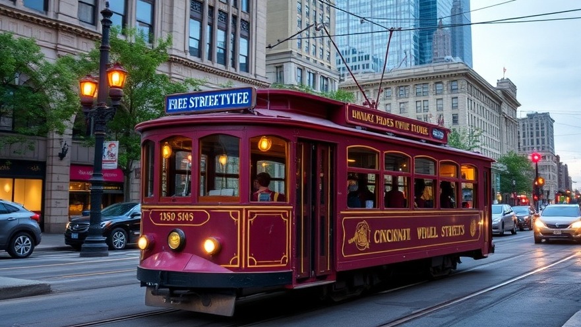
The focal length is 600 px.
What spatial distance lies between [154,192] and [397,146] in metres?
4.17

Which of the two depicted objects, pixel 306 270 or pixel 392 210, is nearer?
pixel 306 270

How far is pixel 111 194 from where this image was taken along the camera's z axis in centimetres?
3172

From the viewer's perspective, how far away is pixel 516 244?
2267 centimetres

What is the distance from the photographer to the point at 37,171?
27562 millimetres

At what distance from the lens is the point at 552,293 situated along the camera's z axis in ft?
33.5

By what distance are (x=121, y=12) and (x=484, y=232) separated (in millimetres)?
24317

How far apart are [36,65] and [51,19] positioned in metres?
4.07

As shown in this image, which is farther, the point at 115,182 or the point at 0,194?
the point at 115,182

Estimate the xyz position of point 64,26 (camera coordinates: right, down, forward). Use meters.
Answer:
(-10.48, -6.37, 27.89)

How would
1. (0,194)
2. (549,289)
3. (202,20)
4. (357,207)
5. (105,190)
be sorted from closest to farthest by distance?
(357,207) < (549,289) < (0,194) < (105,190) < (202,20)

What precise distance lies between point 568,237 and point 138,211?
15.6 metres

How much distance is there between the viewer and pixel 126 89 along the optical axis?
83.6 ft

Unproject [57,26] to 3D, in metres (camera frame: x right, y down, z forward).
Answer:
(-10.77, -6.31, 27.77)

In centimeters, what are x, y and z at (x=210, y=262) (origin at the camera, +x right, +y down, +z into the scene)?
(-98, 122, 737)

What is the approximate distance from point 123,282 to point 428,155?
20.3 feet

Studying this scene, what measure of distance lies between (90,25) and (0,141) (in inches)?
373

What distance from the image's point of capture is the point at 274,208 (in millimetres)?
7641

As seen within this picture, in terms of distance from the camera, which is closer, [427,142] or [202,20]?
[427,142]

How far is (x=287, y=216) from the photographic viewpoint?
7746mm

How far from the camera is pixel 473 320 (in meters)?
7.76

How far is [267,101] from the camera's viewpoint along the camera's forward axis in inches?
333

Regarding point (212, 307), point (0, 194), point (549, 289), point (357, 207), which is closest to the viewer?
point (212, 307)
